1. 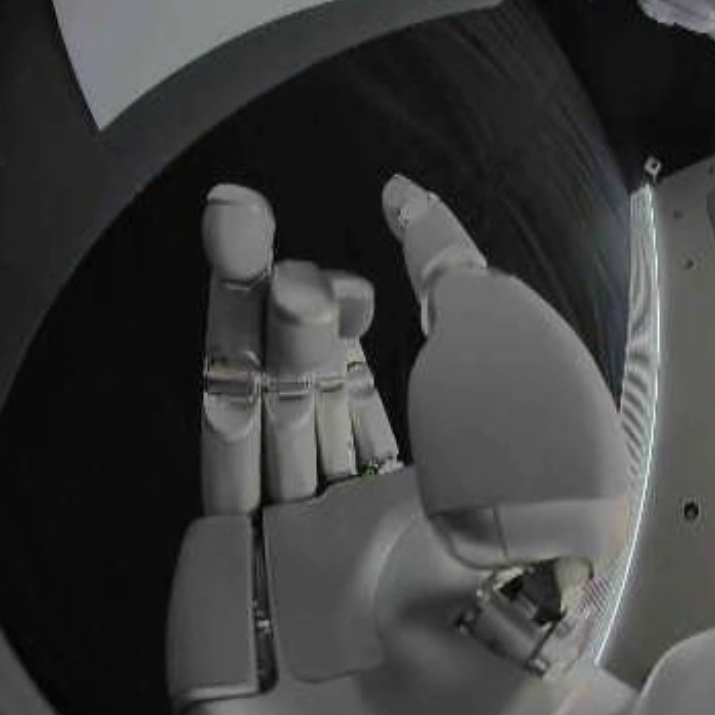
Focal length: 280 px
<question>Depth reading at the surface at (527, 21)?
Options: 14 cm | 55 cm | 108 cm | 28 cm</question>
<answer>108 cm</answer>
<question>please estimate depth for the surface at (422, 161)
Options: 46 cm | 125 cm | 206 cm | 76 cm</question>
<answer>76 cm</answer>
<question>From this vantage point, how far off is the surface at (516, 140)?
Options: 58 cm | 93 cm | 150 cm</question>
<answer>93 cm</answer>
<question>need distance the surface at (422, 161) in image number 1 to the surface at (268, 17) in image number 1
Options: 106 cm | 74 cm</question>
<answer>74 cm</answer>
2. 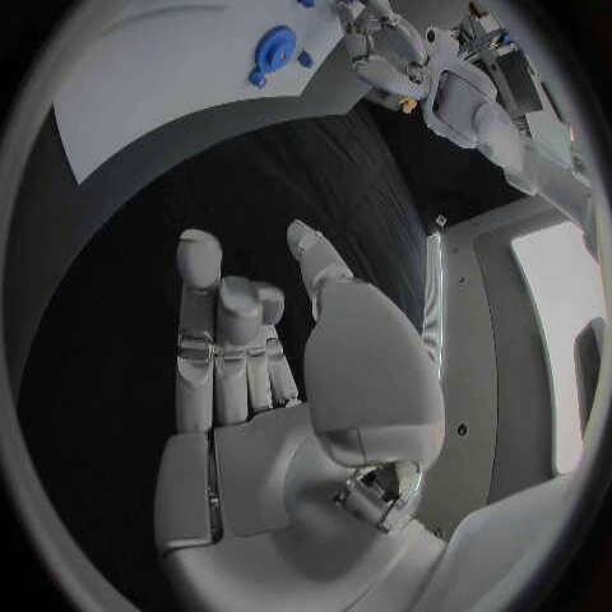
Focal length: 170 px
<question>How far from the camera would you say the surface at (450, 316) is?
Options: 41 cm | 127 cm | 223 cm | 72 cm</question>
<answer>127 cm</answer>
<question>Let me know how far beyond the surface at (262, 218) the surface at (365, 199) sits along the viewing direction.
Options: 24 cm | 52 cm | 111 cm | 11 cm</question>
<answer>52 cm</answer>
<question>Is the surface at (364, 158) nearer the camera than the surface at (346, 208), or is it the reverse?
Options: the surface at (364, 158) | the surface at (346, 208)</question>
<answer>the surface at (346, 208)</answer>
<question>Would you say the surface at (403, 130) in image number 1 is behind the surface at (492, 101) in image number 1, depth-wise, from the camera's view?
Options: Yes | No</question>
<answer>No</answer>
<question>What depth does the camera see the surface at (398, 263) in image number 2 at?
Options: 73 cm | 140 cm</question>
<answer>140 cm</answer>
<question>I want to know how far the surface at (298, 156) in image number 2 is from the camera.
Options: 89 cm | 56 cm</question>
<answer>89 cm</answer>
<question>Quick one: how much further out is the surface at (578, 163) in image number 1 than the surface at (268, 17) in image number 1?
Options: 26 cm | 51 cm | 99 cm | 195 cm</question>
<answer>99 cm</answer>
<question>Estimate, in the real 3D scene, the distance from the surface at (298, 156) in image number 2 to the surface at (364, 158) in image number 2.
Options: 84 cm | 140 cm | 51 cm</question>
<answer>84 cm</answer>
